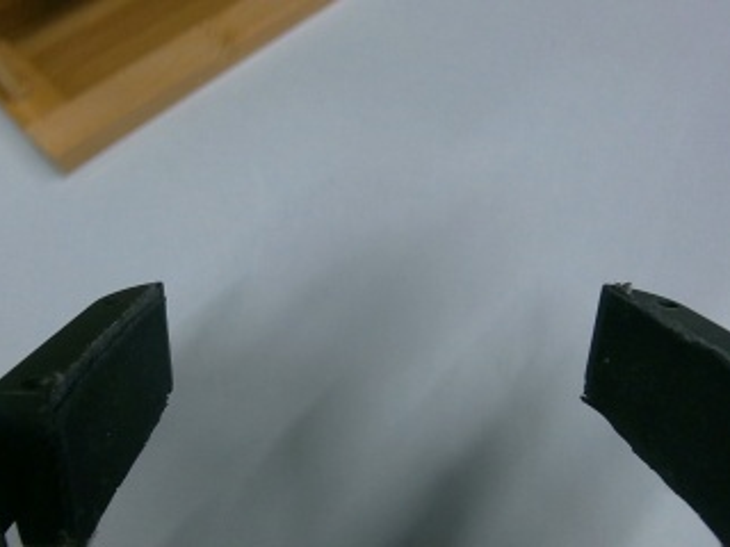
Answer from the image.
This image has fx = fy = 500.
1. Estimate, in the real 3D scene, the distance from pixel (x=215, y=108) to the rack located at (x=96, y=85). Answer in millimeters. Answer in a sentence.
My estimate is 48 millimetres.
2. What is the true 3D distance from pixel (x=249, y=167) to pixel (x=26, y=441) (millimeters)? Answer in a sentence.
I get 129 millimetres.
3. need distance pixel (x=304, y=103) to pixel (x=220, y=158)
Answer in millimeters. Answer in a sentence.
They're about 39 millimetres apart.
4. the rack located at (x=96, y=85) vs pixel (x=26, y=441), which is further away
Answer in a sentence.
The rack located at (x=96, y=85) is the farther one.
